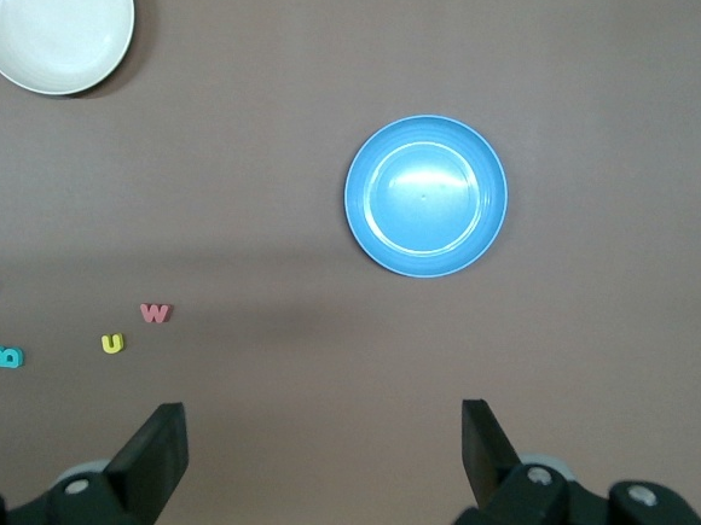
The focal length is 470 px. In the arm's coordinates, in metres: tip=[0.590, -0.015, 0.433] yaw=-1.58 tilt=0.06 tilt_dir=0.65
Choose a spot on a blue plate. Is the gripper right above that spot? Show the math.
Blue plate: at (424, 199)
Spot straight below the gripper: (357, 260)
Gap right in the picture ≈ 0.084 m
Gap up in the picture ≈ 0.076 m
Picture right, in the arm's axes = (cos(yaw), sin(yaw)) = (cos(-1.58), sin(-1.58)) = (-0.009, -1.000)
Picture up, in the arm's axes = (-sin(yaw), cos(yaw)) = (1.000, -0.009)
Move = gap right * picture right + gap up * picture up = 0.084 * (-0.009, -1.000) + 0.076 * (1.000, -0.009) = (0.075, -0.085) m
Target = tip + move = (0.590, -0.015) + (0.075, -0.085) = (0.665, -0.100) m
Distance to move = sqrt(0.075^2 + (-0.085)^2) = 0.113 m
Lined up (within 0.02 m)? 0.113 >= 0.02, so no
